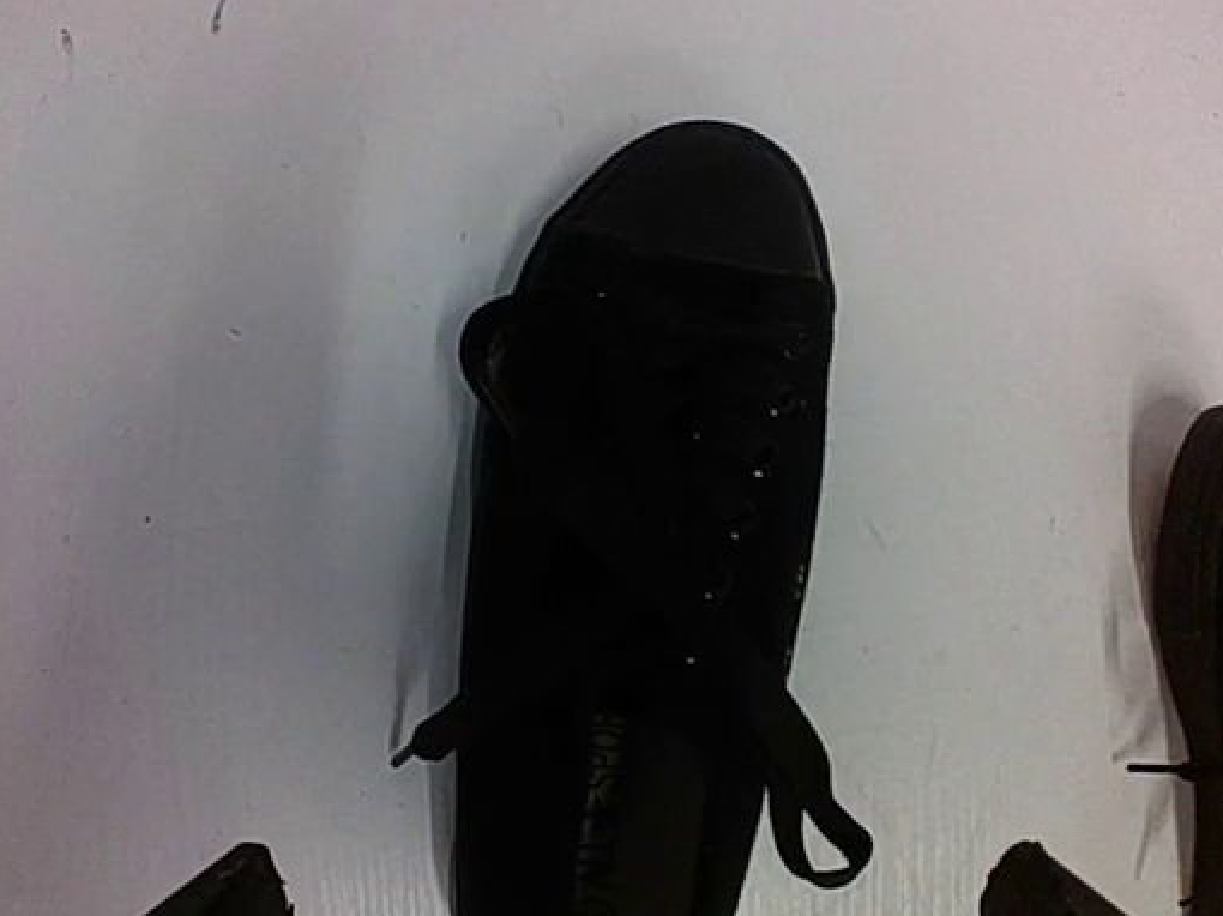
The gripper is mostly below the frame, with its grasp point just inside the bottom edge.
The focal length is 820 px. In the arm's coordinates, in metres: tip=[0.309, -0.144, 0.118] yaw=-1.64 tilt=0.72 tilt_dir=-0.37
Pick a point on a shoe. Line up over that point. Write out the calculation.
Shoe: pixel (624, 722)
Spot straight below the gripper: (562, 809)
Error right in the picture ≈ 0.013 m
Error up in the picture ≈ 0.018 m
Picture right, in the arm's axes = (cos(yaw), sin(yaw)) = (cos(-1.64), sin(-1.64)) = (-0.069, -0.998)
Picture up, in the arm's axes = (-sin(yaw), cos(yaw)) = (0.998, -0.069)
Move = error right * picture right + error up * picture up = 0.013 * (-0.069, -0.998) + 0.018 * (0.998, -0.069) = (0.017, -0.014) m
Target = tip + move = (0.309, -0.144) + (0.017, -0.014) = (0.326, -0.158) m
Length of the move = sqrt(0.017^2 + (-0.014)^2) = 0.022 m
Lined up before moving (within 0.02 m)? 0.022 >= 0.02, so no
